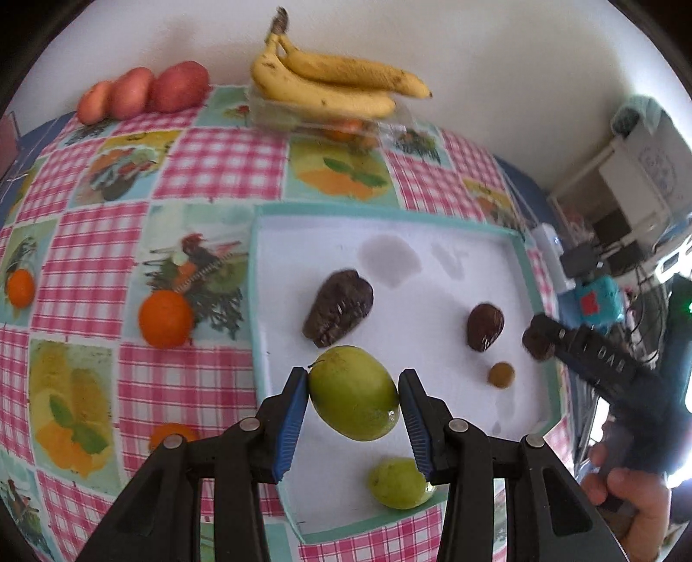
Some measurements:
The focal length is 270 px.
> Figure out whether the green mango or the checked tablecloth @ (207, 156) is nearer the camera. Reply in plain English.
The green mango, it seems.
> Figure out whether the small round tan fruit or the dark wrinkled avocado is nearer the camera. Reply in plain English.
The dark wrinkled avocado, it seems.
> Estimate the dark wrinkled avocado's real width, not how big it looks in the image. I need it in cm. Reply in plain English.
About 3.4 centimeters, judging by the image.
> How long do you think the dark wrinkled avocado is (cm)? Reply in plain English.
5.3 centimeters, roughly.
